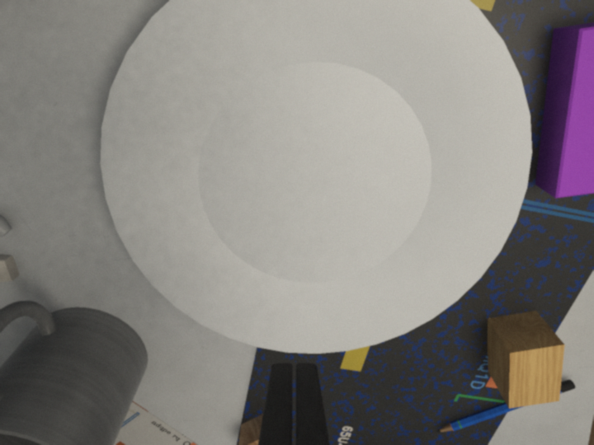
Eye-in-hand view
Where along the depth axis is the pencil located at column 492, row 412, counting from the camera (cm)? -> roughly 34.2 cm
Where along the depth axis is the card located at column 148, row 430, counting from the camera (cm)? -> roughly 35.9 cm
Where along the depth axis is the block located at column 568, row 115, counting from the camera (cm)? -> roughly 21.8 cm
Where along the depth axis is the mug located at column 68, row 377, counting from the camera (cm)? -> roughly 25.0 cm
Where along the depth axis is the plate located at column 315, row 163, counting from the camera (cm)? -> roughly 25.0 cm
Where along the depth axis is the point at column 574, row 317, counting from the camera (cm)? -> roughly 30.9 cm
